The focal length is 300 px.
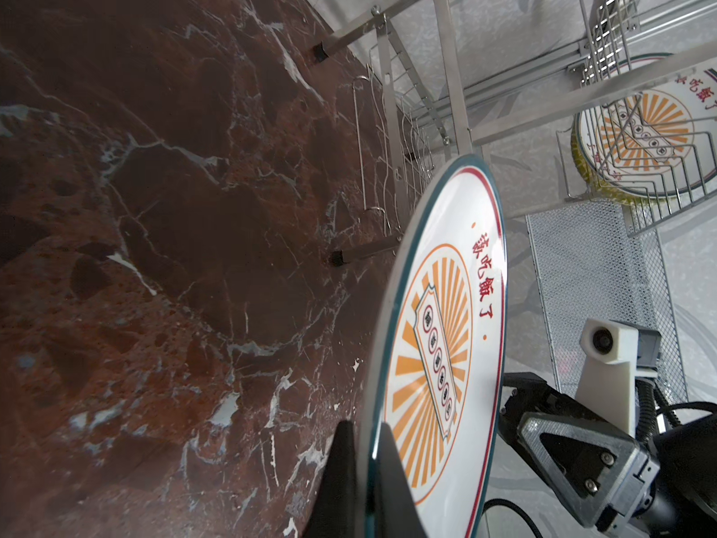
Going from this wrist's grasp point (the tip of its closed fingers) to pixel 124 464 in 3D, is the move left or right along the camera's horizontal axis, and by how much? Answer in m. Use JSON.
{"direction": "left", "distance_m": 0.111}

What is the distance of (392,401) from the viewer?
0.390ft

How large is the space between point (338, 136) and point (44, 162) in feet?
0.92

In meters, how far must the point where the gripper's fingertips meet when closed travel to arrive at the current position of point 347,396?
0.22

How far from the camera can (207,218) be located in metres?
0.20

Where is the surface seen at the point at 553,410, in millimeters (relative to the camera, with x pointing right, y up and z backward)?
(175, -119, -262)

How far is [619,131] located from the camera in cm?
38.5

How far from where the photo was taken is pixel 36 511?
0.394 ft

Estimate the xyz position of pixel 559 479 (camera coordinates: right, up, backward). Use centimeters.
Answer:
(14.0, -13.7, -20.3)

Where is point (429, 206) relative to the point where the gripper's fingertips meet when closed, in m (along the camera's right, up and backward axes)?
(0.020, 0.070, -0.005)

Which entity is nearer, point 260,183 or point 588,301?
point 260,183

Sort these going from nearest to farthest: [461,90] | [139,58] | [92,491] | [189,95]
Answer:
[92,491], [139,58], [189,95], [461,90]

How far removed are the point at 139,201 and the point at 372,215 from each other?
0.29 meters

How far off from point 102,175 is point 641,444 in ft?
1.19

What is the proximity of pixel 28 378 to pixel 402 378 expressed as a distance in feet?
0.48

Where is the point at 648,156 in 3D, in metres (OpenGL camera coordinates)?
(0.380, 0.137, -0.375)

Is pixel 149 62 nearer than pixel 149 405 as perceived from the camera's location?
No

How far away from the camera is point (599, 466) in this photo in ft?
0.67

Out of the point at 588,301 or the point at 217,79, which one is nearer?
the point at 217,79

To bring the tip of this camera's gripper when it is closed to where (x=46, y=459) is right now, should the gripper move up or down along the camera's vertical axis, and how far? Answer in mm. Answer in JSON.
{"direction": "down", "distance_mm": 19}

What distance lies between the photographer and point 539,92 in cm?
61.4

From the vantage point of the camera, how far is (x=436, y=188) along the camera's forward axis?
105 mm

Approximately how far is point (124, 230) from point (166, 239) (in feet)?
0.07

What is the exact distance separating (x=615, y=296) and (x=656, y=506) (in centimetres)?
44.9

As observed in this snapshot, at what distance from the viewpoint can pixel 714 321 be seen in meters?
0.51

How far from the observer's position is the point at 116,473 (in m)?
0.14

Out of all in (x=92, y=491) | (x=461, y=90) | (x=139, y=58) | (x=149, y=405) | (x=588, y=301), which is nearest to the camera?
(x=92, y=491)
